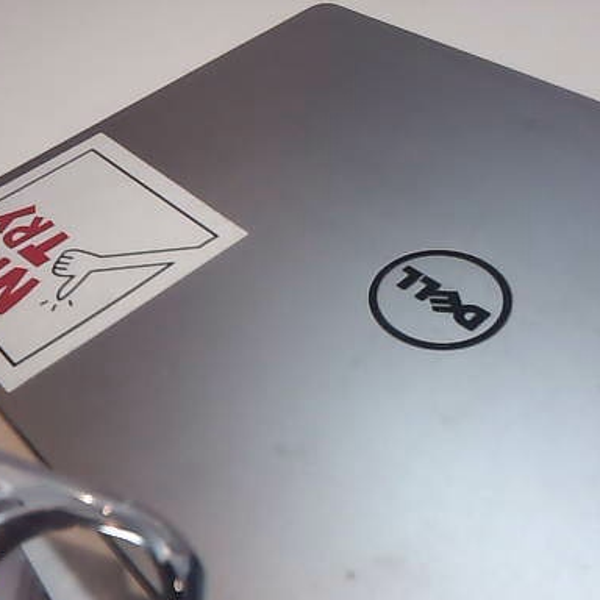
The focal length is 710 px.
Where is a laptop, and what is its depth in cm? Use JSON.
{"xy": [371, 303], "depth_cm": 20.8}
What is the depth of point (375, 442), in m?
0.179
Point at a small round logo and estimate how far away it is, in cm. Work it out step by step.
Pixel: (433, 297)
Opposite edges: (369, 300), (511, 300)
Apparent size = 511 − 369 = 142 px
Actual size ≈ 4.0 cm
Distance from the camera = focal length × actual size ÷ apparent size = 710 × 4.0 ÷ 142 = 20.0 cm
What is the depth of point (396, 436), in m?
0.179
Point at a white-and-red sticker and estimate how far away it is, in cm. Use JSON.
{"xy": [30, 269], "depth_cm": 23.4}
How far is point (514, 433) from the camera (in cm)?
17.6
